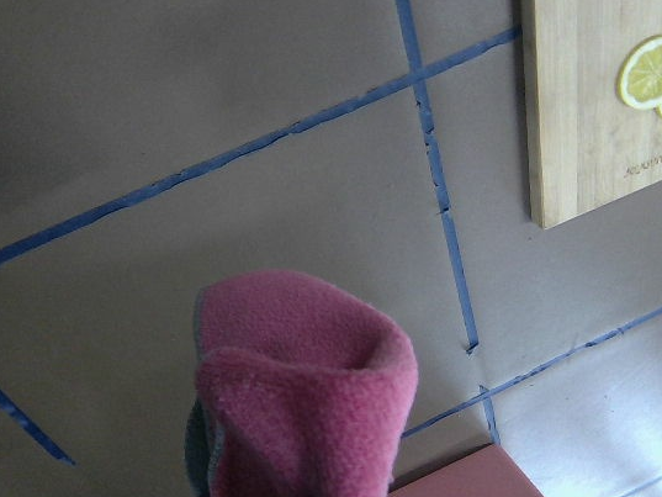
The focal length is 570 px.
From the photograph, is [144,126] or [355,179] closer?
[144,126]

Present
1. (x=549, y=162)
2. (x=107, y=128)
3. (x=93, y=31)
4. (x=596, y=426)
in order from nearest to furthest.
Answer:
(x=93, y=31) → (x=107, y=128) → (x=549, y=162) → (x=596, y=426)

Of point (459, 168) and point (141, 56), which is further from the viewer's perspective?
point (459, 168)

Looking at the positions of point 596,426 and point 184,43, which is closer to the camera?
point 184,43

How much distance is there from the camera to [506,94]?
0.451 m

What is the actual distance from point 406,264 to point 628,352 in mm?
359

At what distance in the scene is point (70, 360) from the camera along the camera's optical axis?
451mm

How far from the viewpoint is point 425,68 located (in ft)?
1.375

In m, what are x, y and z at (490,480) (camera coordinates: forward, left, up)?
(0.671, -0.182, -0.266)

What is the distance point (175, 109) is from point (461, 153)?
9.02 inches

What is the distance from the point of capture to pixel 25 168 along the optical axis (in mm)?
363

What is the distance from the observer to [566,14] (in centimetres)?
41.3

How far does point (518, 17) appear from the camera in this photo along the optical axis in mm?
421

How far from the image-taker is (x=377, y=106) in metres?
0.423

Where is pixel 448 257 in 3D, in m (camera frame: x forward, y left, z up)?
(0.523, -0.106, -0.008)

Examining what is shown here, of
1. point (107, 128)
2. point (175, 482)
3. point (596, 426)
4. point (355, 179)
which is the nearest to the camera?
point (107, 128)

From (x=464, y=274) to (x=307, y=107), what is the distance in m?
0.231

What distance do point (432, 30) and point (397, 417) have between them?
12.97 inches

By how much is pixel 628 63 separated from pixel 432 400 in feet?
1.230

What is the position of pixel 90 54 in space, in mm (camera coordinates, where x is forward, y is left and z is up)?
(341, 146, 118)

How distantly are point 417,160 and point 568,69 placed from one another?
131 millimetres

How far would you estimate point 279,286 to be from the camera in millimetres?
199

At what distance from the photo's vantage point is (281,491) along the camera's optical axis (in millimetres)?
148
